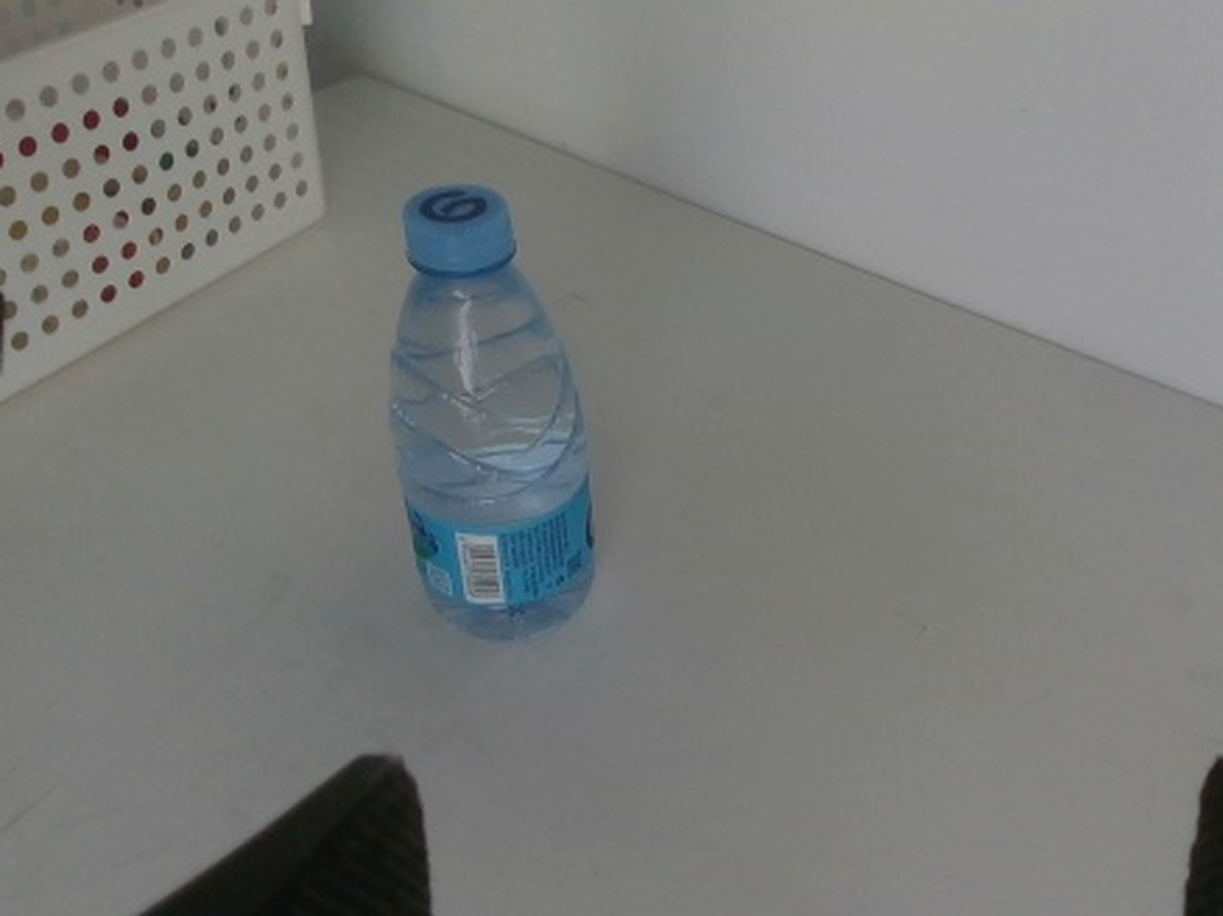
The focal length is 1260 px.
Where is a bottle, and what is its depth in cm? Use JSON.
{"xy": [492, 420], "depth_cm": 40.8}
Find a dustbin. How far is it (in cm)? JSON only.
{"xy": [138, 168], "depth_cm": 57.7}
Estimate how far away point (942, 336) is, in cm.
63.8
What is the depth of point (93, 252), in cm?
57.4
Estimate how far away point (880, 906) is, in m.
0.396
